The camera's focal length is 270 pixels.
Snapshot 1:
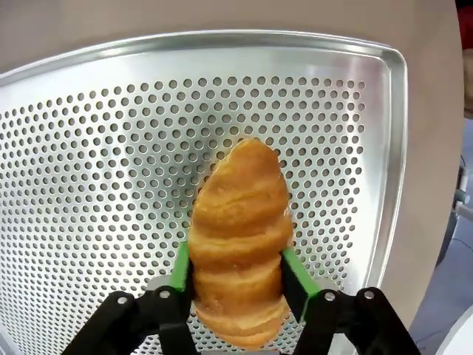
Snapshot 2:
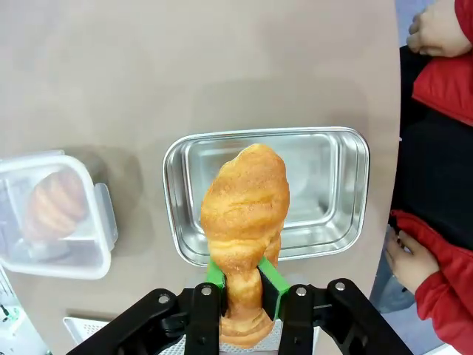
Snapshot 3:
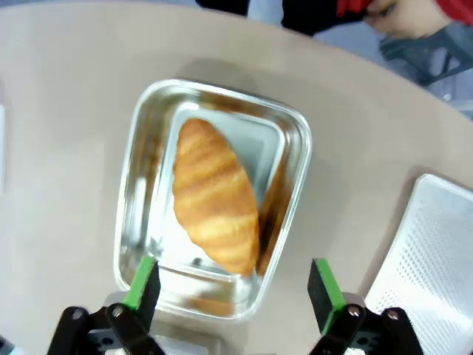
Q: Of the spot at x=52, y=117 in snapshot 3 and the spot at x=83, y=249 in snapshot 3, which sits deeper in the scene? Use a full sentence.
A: Seen from the camera, of the spot at x=52, y=117 in snapshot 3 and the spot at x=83, y=249 in snapshot 3 the further one is the spot at x=83, y=249 in snapshot 3.
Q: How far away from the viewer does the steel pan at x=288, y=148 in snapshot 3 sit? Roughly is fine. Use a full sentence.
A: The image puts the steel pan at x=288, y=148 in snapshot 3 at a depth of 0.22 m.
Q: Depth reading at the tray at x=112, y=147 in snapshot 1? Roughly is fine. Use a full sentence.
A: The z-distance from the camera to the tray at x=112, y=147 in snapshot 1 is 0.15 m.
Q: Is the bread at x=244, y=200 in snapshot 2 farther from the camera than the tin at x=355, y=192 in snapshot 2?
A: no
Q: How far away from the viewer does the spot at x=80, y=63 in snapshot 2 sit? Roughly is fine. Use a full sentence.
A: The camera's distance to the spot at x=80, y=63 in snapshot 2 comes out to 0.23 m.
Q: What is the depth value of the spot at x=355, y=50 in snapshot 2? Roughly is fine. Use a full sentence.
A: From the look of it, the spot at x=355, y=50 in snapshot 2 is 0.24 m from the camera.
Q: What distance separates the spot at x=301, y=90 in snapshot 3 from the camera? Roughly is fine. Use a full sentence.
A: In camera coordinates, the spot at x=301, y=90 in snapshot 3 has a depth of 0.22 m.
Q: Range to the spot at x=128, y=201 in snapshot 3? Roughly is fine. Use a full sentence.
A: The spot at x=128, y=201 in snapshot 3 lies at roughly 0.20 m from the camera.
